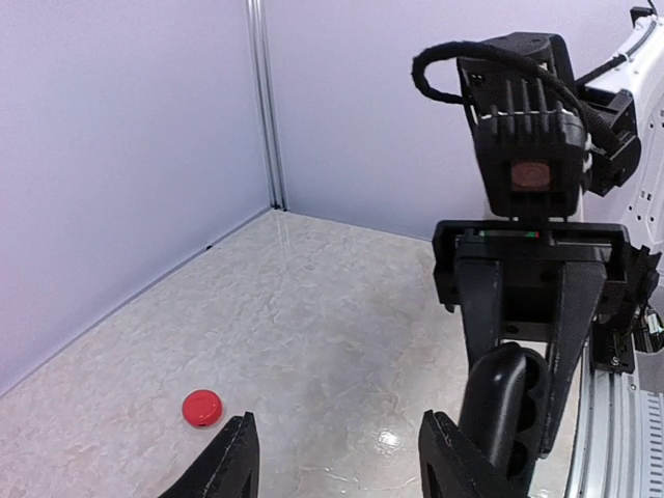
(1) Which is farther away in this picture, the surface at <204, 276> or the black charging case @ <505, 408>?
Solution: The surface at <204, 276>
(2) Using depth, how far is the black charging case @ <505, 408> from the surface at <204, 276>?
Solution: 62.7 cm
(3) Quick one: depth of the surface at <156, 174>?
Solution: 63.5 cm
